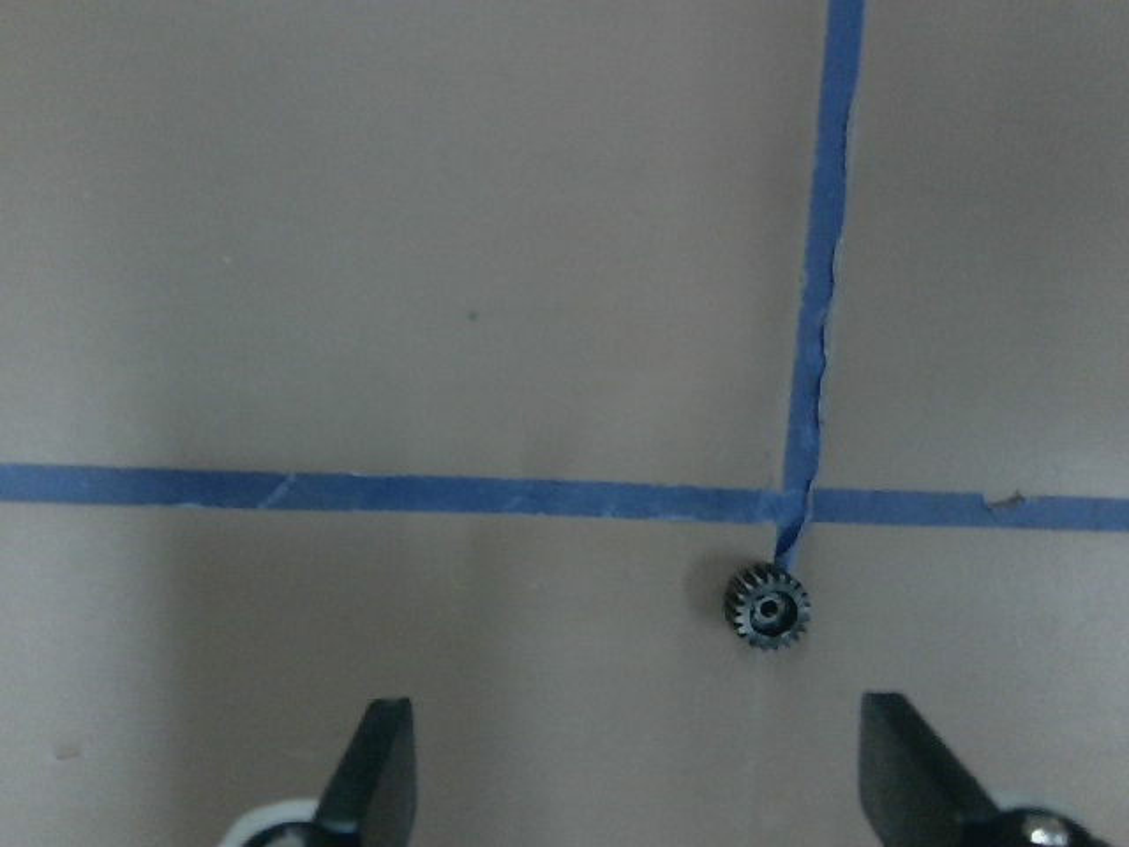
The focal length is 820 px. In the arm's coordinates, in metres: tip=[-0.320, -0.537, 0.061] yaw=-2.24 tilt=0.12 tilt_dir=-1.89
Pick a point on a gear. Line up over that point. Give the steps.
Gear: pixel (766, 599)
Spot straight below the gripper: (590, 618)
Error right in the image: about 0.047 m
Error up in the image: about 0.005 m
Image right, in the arm's axes = (cos(yaw), sin(yaw)) = (cos(-2.24), sin(-2.24)) = (-0.620, -0.784)
Image up, in the arm's axes = (-sin(yaw), cos(yaw)) = (0.784, -0.620)
Move = error right * image right + error up * image up = 0.047 * (-0.620, -0.784) + 0.005 * (0.784, -0.620) = (-0.025, -0.040) m
New position = tip + move = (-0.320, -0.537) + (-0.025, -0.040) = (-0.345, -0.577) m
Length of the move = sqrt((-0.025)^2 + (-0.040)^2) = 0.047 m
Lined up before moving (within 0.02 m)? 0.047 >= 0.02, so no
